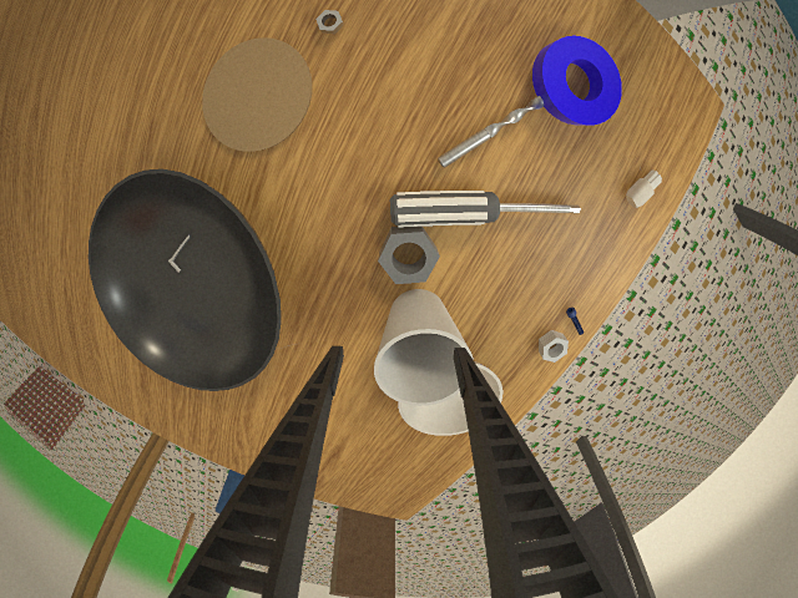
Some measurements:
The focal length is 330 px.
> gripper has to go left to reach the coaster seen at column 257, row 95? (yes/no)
Yes.
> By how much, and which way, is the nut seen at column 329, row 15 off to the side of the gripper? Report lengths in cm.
Left by 4.8cm.
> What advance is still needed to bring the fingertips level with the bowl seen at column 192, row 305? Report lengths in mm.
Roughly 125mm.
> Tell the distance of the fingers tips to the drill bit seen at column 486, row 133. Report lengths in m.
Roughly 0.164m.
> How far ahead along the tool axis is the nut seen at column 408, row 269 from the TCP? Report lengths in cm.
Roughly 12.1cm.
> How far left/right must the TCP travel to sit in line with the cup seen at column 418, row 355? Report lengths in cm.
Right by 1.5cm.
